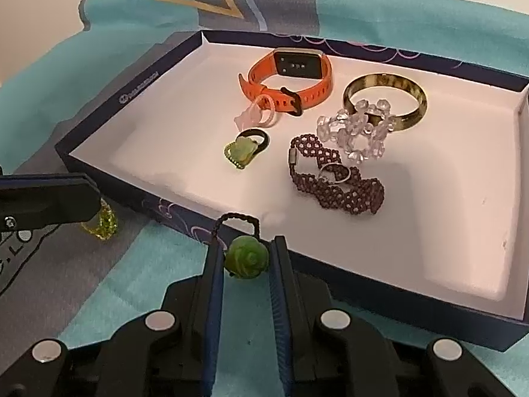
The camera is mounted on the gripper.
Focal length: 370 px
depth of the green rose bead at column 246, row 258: 0.124 m
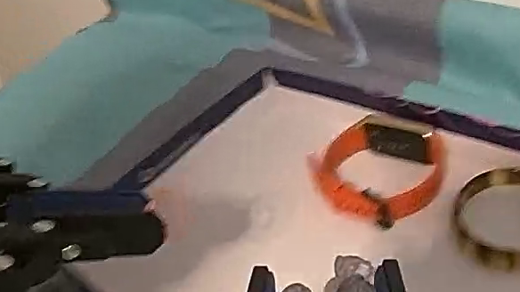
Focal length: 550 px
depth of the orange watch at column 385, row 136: 0.305 m
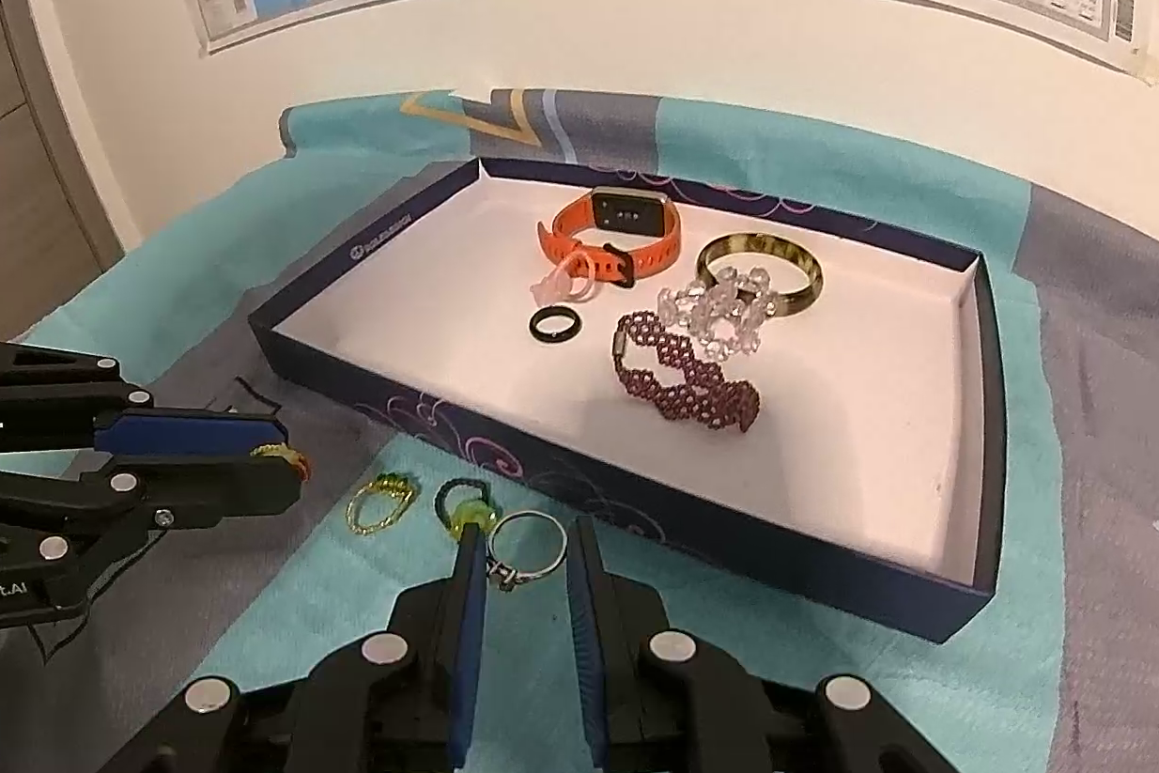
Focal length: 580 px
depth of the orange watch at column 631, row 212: 0.289 m
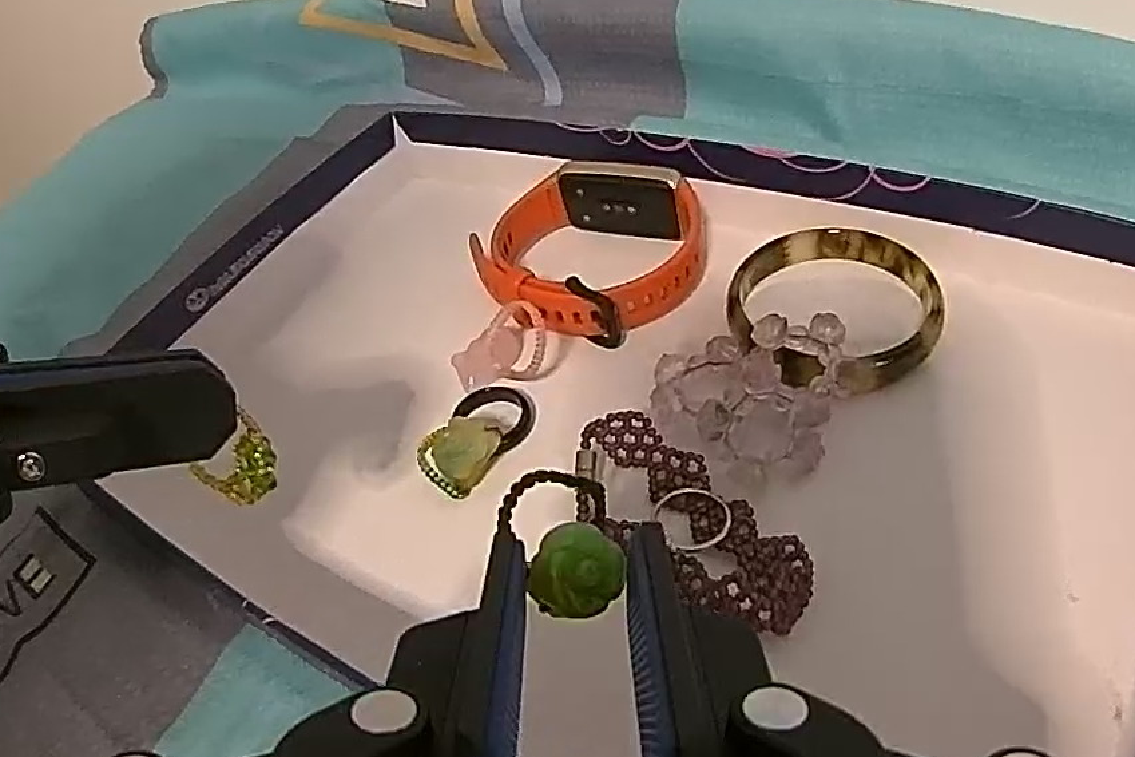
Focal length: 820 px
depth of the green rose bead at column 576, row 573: 0.123 m
